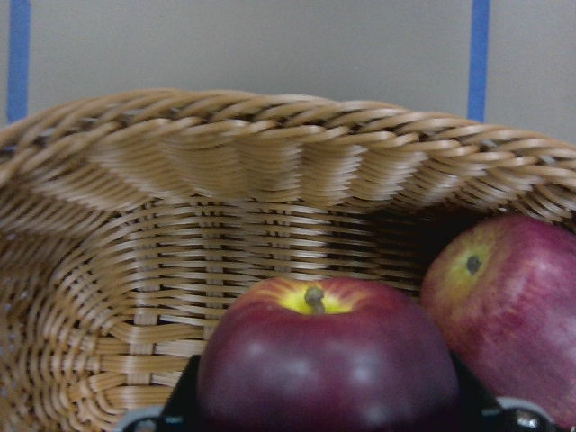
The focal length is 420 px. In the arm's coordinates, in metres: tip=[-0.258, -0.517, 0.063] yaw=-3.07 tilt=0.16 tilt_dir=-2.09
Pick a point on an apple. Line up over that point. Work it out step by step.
Apple: at (335, 355)
Going straight down, the gripper lands at: (320, 366)
Error right in the picture ≈ 0.001 m
Error up in the picture ≈ 0.014 m
Picture right, in the arm's axes = (cos(yaw), sin(yaw)) = (cos(-3.07), sin(-3.07)) = (-0.997, -0.072)
Picture up, in the arm's axes = (-sin(yaw), cos(yaw)) = (0.072, -0.997)
Move = error right × picture right + error up × picture up = 0.001 × (-0.997, -0.072) + 0.014 × (0.072, -0.997) = (0.000, -0.014) m
New position = tip + move = (-0.258, -0.517) + (0.000, -0.014) = (-0.258, -0.531) m
Distance to move = √(0.000² + (-0.014)²) = 0.014 m
Already lined up (within 0.02 m)? 0.014 < 0.02, so yes
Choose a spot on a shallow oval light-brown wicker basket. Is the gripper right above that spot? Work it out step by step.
Shallow oval light-brown wicker basket: at (150, 202)
Going straight down, the gripper lands at: (320, 366)
Error right in the picture ≈ -0.071 m
Error up in the picture ≈ 0.066 m
Picture right, in the arm's axes = (cos(yaw), sin(yaw)) = (cos(-3.07), sin(-3.07)) = (-0.997, -0.072)
Picture up, in the arm's axes = (-sin(yaw), cos(yaw)) = (0.072, -0.997)
Move = error right × picture right + error up × picture up = -0.071 × (-0.997, -0.072) + 0.066 × (0.072, -0.997) = (0.076, -0.061) m
New position = tip + move = (-0.258, -0.517) + (0.076, -0.061) = (-0.182, -0.578) m
Distance to move = √(0.076² + (-0.061)²) = 0.097 m
Lined up (within 0.02 m)? 0.097 ≥ 0.02, so no
